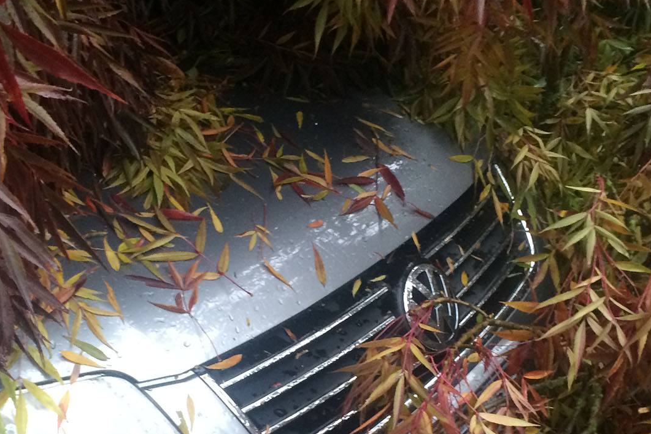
**The chrome grille slat located at [351, 321] — depth in feet? Return JSON.**
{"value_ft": 4.9}

**how far past the spot at [211, 291] is the spot at [256, 73], depth-wise
(Unit: feet) Return JSON.**
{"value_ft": 1.3}

**Estimate the distance between the camera and the wet car hood located at [243, 282]. (Unit: feet) Return JSON.**
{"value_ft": 4.7}

**How far away does the spot at [284, 50] sit from the point where this was shot in feet? Return JSON.**
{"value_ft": 5.8}

**i need the depth for the spot at [24, 409]
(Unit: feet) Return JSON.**
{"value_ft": 4.1}

**In the actual world, the spot at [24, 409] is how far from the wet car hood located at [243, 282] in feet? Return JSON.**
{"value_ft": 1.2}

